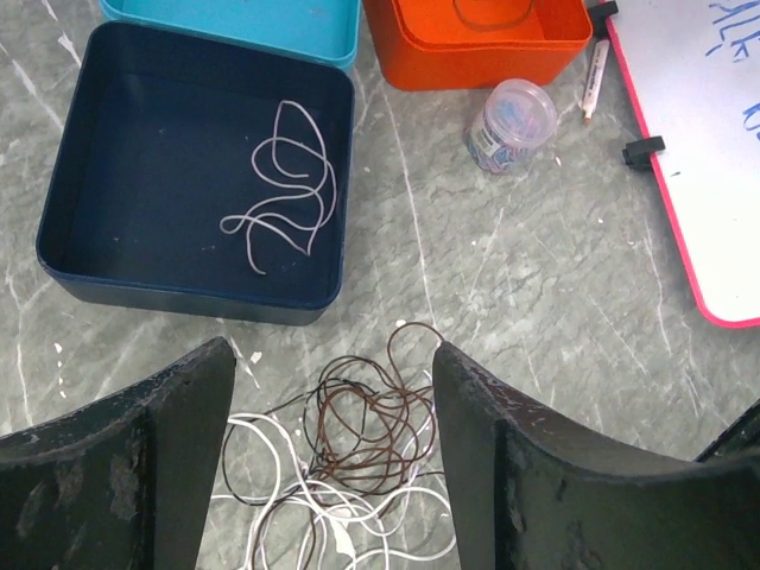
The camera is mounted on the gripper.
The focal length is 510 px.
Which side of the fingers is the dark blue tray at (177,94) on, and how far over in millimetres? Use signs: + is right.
-134
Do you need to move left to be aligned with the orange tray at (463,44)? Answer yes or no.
no
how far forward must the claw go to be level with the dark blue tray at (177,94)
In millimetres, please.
287
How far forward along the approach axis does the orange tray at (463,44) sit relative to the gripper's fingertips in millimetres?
334
